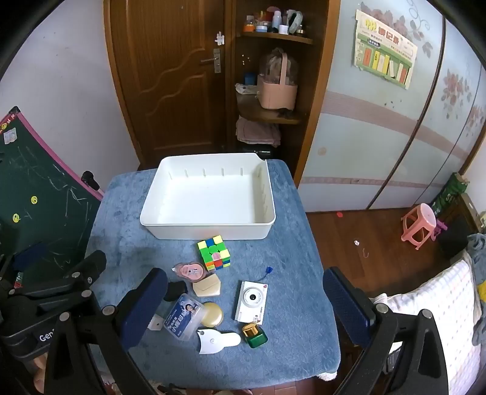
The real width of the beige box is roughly 4.0 cm.
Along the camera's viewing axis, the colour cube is 37.5 cm out.
